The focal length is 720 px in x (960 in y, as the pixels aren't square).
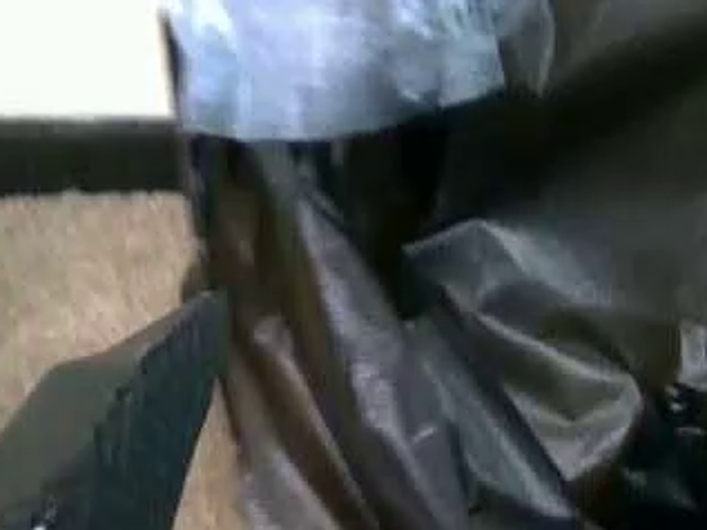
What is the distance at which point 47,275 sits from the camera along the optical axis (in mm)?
510

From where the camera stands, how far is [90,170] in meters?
0.536

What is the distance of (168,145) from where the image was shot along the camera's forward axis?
0.542 metres

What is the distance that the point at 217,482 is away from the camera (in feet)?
1.501

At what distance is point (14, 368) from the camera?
0.473m

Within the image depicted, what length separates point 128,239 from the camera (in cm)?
53.6

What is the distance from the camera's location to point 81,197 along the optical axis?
21.47 inches

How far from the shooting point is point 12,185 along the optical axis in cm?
52.9

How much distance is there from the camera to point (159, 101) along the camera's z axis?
52.4 cm
